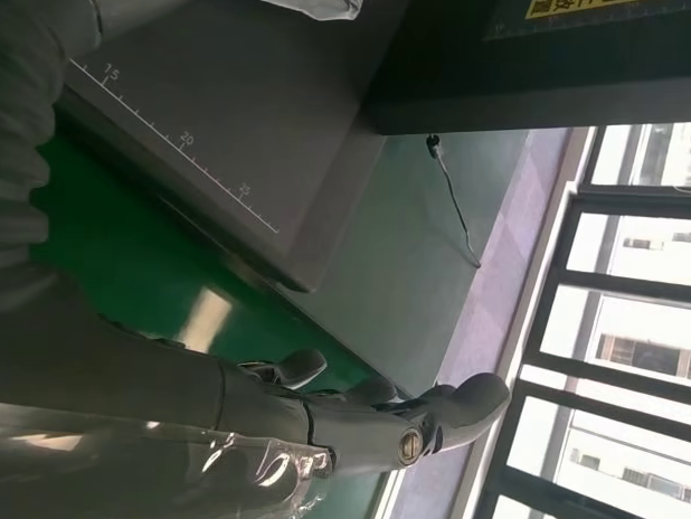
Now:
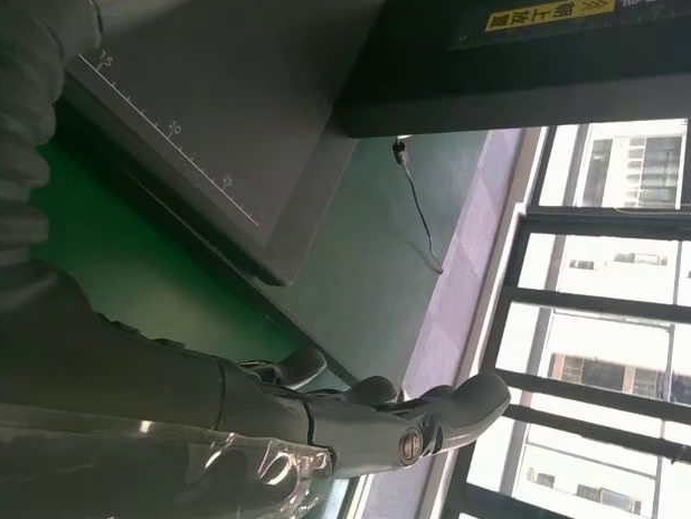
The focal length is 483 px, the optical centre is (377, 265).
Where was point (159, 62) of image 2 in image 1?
[168, 71]
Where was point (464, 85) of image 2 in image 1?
[498, 82]
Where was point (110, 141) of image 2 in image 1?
[120, 156]
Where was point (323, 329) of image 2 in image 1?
[351, 330]
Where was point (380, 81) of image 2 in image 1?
[409, 75]
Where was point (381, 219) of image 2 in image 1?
[414, 215]
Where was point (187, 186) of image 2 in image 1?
[201, 198]
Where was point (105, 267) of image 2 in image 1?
[127, 276]
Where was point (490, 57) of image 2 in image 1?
[528, 49]
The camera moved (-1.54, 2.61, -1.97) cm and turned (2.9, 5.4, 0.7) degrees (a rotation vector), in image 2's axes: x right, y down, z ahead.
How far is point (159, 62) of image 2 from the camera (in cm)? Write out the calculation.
In image 1: (168, 71)
Lens distortion: small
Without the rotation = (168, 71) rotated by (-2.9, -5.4, -0.7) degrees = (114, 93)
Disparity in x = 114 - 159 = -45 px
Pixels from centre = 114 - 377 = -263 px
Depth = (focal length · move right - pixels from centre · move ahead) / disparity = (483 · (-1.54) - (-263) · (-1.97)) / (-45) = (-743.82 - 518.11) / (-45) = -1261.93 / (-45) = 28.0 cm
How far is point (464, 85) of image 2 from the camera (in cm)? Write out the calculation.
In image 1: (498, 82)
Lens distortion: small
Without the rotation = (498, 82) rotated by (-2.9, -5.4, -0.7) degrees = (447, 111)
Disparity in y = 111 - 85 = 26 px
Pixels from centre = 111 - 265 = -154 px
Depth = (focal length · move down - pixels from centre · move ahead) / disparity = (483 · 2.61 - (-154) · (-1.97)) / 26 = (1260.63 - 303.38) / 26 = 957.25 / 26 = 36.8 cm
